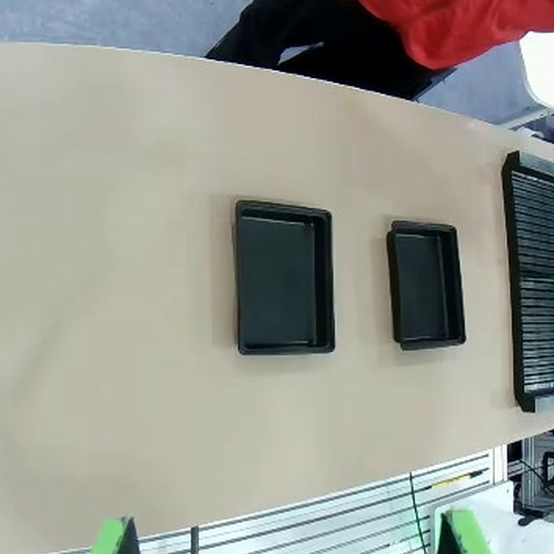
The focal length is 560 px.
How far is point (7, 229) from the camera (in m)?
0.552
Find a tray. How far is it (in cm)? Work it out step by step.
Location: (280, 241)
Opposite edges: (237, 278), (331, 276)
Apparent span = sqrt((331 - 237)**2 + (278 - 276)**2) = 94 px
Physical span ~ 12.6 cm
Distance from the camera = focal length * physical span / apparent span = 560 * 12.6 / 94 = 75.1 cm
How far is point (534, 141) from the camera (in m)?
1.036
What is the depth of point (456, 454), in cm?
89.7
